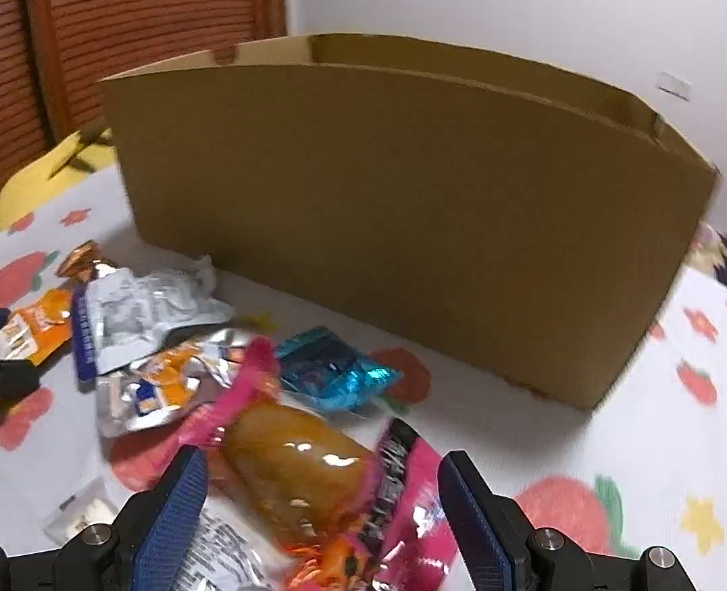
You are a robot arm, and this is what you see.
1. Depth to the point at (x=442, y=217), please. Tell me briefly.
Its depth is about 15.1 centimeters.
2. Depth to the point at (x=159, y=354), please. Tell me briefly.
Its depth is about 16.9 centimeters.
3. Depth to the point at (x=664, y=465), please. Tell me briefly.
Its depth is about 14.4 centimeters.
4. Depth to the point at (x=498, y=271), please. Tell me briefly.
Its depth is about 15.2 centimeters.
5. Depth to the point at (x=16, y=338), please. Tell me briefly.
Its depth is about 16.2 centimeters.
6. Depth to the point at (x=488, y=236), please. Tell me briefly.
Its depth is about 14.6 centimeters.
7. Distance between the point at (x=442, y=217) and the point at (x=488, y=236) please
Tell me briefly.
Best guess: 1.8 centimeters.
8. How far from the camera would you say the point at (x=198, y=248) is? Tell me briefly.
23.7 centimeters or so.
